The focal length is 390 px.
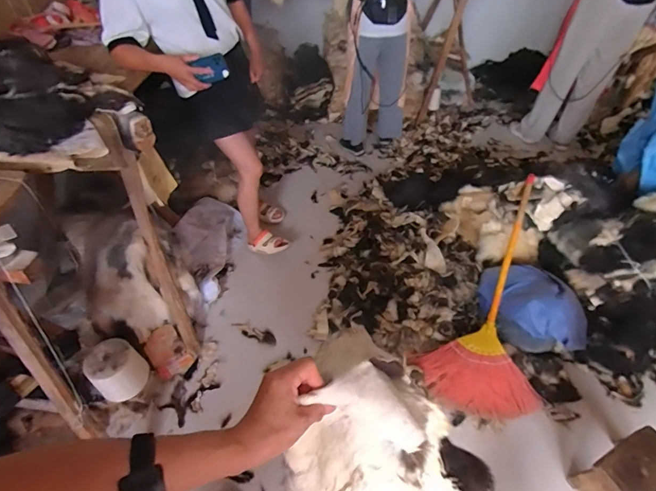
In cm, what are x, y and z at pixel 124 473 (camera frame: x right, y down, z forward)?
(-18.0, 20.1, 34.2)

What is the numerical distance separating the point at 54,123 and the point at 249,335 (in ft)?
3.085

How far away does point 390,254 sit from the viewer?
1.663 m

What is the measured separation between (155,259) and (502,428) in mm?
1265

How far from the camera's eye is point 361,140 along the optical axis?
229.2 centimetres

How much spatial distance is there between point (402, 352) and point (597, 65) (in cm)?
168.4

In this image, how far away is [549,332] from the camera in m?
1.272

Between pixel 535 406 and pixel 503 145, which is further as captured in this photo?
pixel 503 145

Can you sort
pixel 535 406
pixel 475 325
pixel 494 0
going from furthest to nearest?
pixel 494 0 → pixel 475 325 → pixel 535 406

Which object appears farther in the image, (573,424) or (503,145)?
(503,145)

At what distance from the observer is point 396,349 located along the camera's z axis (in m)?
1.412

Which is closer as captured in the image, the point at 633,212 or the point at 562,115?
the point at 633,212

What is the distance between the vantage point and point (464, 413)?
1305 millimetres

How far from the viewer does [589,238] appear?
55.18 inches

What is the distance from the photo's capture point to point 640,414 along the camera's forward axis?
4.121 feet

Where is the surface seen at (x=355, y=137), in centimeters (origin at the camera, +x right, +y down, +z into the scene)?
(15.9, -62.0, 226.3)

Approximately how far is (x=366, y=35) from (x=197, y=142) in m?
0.919

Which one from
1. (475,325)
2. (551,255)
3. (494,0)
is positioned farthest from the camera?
(494,0)

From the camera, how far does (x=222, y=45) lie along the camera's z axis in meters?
1.319

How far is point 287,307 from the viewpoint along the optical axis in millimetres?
1634

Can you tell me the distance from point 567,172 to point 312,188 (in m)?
1.174

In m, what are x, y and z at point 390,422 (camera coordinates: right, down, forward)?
(0.079, 0.224, 0.493)

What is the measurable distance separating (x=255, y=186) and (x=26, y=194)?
85.9 cm
